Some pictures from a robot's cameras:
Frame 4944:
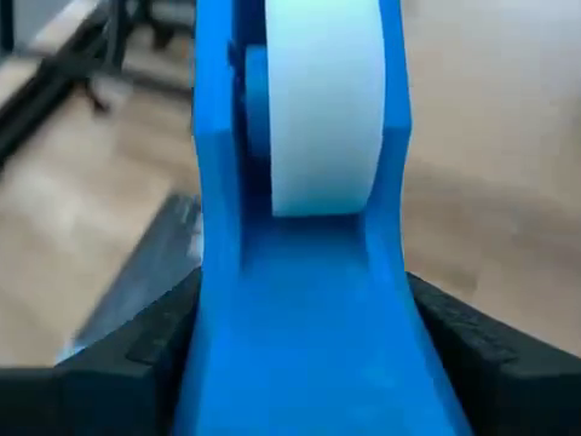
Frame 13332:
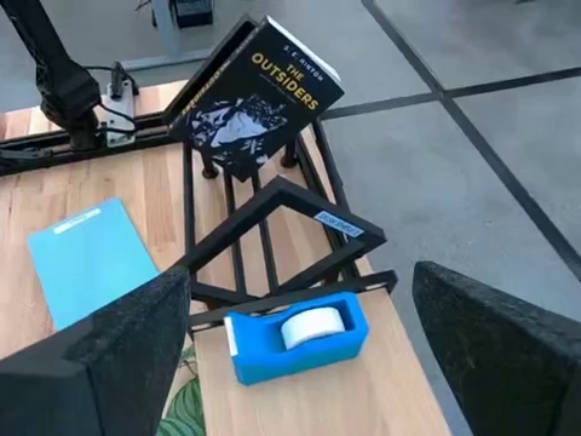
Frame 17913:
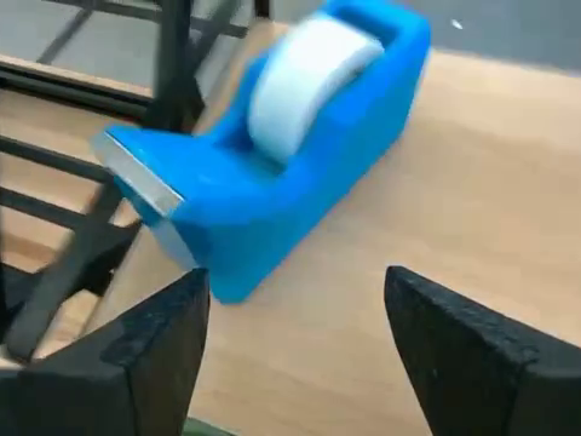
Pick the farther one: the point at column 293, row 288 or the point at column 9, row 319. The point at column 9, row 319 is the more distant one.
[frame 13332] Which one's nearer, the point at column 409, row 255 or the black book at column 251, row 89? Going with the black book at column 251, row 89.
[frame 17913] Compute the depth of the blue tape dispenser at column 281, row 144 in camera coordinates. About 13.1cm from the camera.
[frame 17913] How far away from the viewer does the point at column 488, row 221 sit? Somewhere near 15.2cm.
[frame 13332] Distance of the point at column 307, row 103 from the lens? I'd estimate 52.8cm.
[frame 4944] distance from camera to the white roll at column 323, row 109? Roughly 7.0cm from the viewpoint.
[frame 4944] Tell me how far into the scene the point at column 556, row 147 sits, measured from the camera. Somewhere near 37.8cm.
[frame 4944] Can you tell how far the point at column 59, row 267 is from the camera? Estimated at 40.5cm.
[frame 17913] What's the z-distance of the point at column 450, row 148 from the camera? Around 16.8cm.
